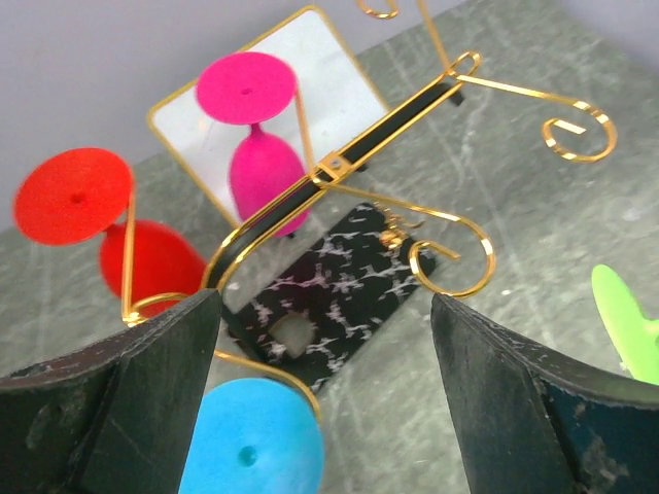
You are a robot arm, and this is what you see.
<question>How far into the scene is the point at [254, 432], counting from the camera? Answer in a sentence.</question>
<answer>It's 203 millimeters away.</answer>
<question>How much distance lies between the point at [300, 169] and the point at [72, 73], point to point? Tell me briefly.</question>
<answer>roughly 322 millimeters</answer>
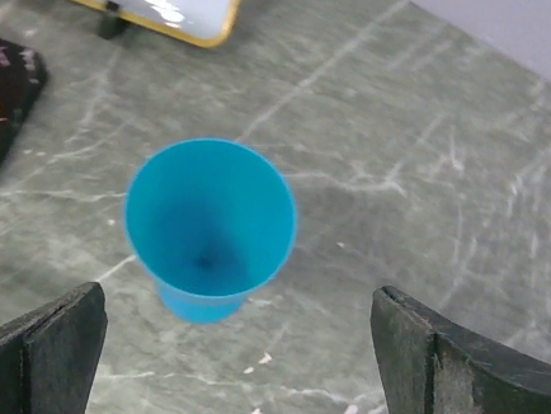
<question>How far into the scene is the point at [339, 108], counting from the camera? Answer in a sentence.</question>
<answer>It's 470 millimeters away.</answer>
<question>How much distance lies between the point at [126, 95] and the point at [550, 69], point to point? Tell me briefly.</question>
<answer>roughly 414 millimeters</answer>
